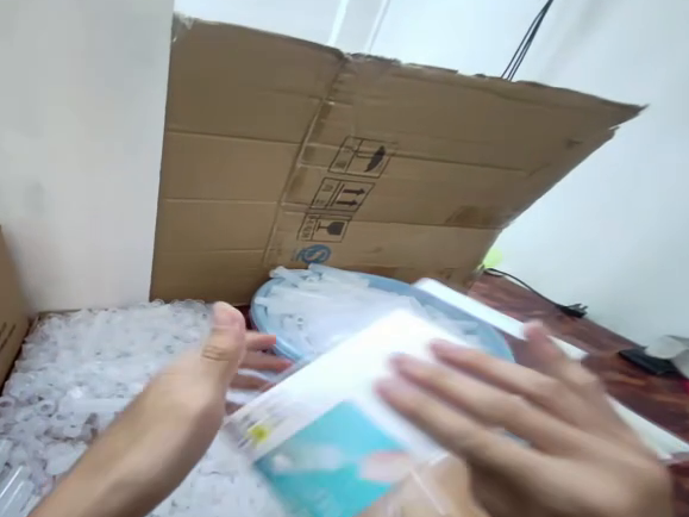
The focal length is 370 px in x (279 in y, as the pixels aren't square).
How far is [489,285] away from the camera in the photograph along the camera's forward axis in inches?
42.10

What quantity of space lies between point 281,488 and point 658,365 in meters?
0.90

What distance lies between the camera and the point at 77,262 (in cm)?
41.6

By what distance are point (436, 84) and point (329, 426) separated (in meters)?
0.52

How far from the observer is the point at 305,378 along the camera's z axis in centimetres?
21.3

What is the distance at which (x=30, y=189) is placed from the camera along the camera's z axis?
13.48 inches

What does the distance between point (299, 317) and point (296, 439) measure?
0.31 meters

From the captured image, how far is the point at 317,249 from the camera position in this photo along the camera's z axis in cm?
65.2

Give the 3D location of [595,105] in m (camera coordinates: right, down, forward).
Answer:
(0.304, -0.258, 0.637)

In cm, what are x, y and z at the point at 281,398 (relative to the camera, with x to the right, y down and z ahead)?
(-3.4, 10.5, 20.3)

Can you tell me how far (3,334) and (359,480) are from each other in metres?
0.39

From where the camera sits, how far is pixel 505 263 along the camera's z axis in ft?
3.77

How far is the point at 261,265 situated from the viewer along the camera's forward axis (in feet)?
2.03

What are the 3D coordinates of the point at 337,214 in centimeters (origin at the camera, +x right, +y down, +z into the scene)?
(-1.6, -9.2, 62.8)

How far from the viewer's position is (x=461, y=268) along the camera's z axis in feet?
2.73

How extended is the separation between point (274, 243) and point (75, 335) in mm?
353

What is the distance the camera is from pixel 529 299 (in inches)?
40.51
